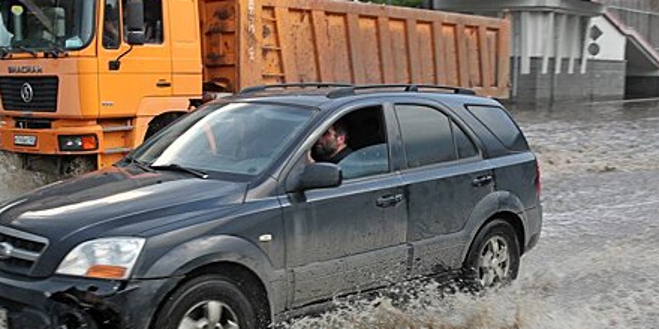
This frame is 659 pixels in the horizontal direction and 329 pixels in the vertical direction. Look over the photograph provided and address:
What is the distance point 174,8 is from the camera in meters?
10.9

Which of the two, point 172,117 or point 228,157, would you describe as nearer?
point 228,157

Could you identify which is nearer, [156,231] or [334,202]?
[156,231]

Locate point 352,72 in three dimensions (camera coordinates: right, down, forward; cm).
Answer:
(38, -151, 1387)

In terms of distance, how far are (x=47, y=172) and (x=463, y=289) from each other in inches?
262

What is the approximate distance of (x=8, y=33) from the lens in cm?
1072

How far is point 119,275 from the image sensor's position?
4168mm

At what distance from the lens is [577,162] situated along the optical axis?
56.5 feet

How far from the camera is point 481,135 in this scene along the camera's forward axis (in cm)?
632

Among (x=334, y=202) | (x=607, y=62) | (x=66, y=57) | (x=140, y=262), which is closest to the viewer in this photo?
(x=140, y=262)

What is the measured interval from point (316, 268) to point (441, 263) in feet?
3.80

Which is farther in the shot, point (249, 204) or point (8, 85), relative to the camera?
point (8, 85)

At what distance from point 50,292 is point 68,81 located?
624 cm

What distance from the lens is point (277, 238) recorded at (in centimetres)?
475

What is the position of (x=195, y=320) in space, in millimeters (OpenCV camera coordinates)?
(-710, 829, 4407)

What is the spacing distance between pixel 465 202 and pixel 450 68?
10.6m

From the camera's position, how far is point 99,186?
4.95 metres

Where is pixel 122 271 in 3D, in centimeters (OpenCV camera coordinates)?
(-104, 54, 417)

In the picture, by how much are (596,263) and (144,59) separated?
5866 millimetres

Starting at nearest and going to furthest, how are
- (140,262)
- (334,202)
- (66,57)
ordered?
(140,262)
(334,202)
(66,57)

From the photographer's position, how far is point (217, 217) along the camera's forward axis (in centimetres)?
451

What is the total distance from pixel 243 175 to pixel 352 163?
79cm

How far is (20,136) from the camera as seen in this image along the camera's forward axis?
416 inches
